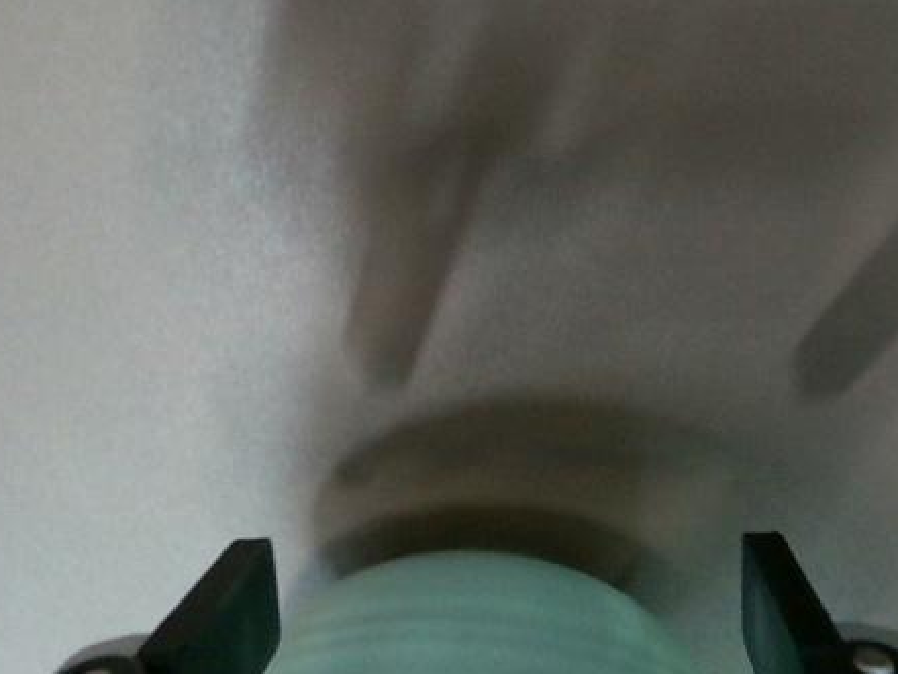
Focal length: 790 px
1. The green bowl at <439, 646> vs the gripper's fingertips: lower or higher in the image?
In the image, the green bowl at <439, 646> appears lower than the gripper's fingertips.
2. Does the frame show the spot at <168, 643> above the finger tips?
No.
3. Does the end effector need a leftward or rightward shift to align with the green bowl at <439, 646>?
My answer: left.
